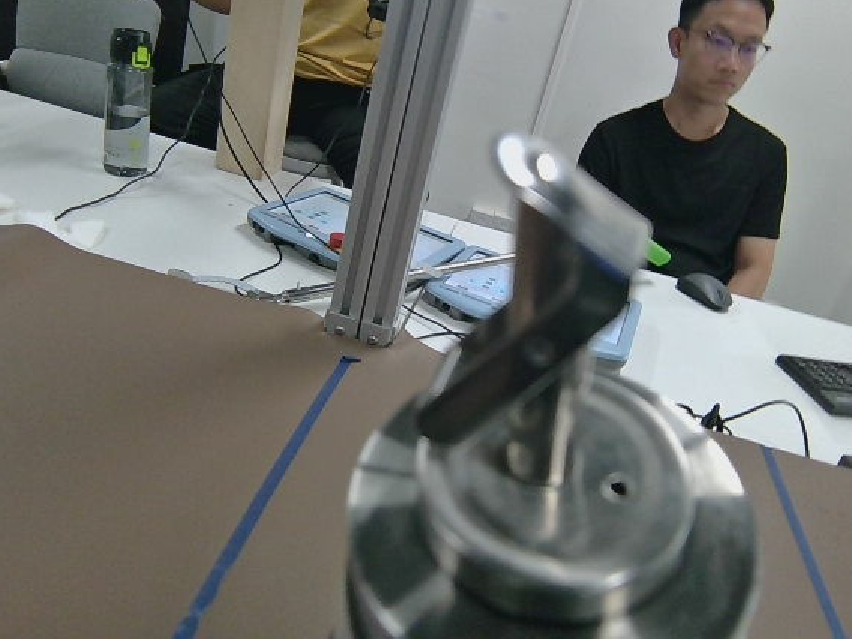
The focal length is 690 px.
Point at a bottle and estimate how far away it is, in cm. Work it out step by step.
Position in the image: (131, 57)
Endpoints: (123, 176), (131, 29)
Size in pixels = sqrt((131 - 123)**2 + (176 - 29)**2) = 147 px
Real size ~ 24.0 cm
Depth = focal length * real size / size in pixels = 690 * 24.0 / 147 = 112.7 cm
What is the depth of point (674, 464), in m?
0.19
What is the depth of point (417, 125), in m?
0.57
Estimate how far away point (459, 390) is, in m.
0.18
